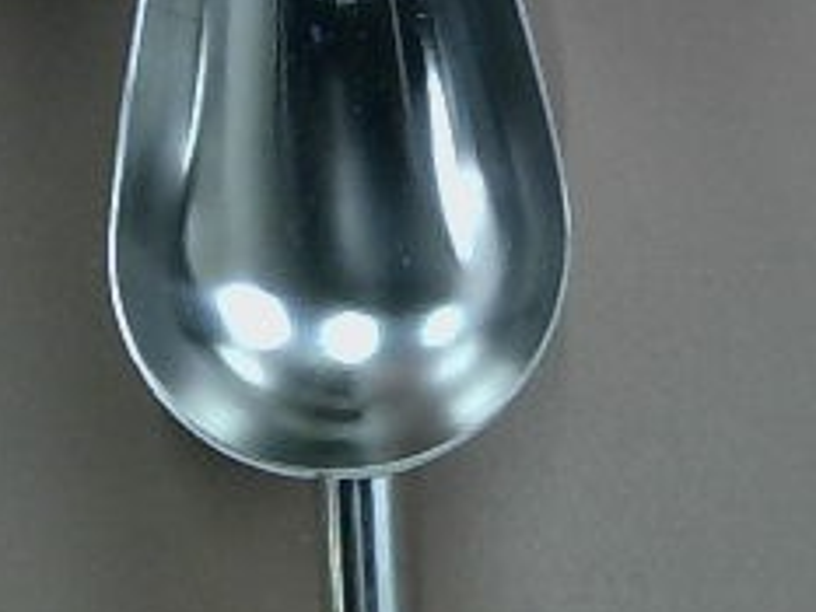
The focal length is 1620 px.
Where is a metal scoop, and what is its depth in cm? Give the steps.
Position in the image: (337, 208)
Opposite edges: (126, 335), (518, 384)
Apparent size = √((518 − 126)² + (384 − 335)²) = 395 px
Actual size ≈ 8.2 cm
Depth = focal length × actual size / apparent size = 1620 × 8.2 / 395 = 33.6 cm
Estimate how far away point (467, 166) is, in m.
0.345
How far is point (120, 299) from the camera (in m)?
0.338
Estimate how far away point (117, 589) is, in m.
0.389
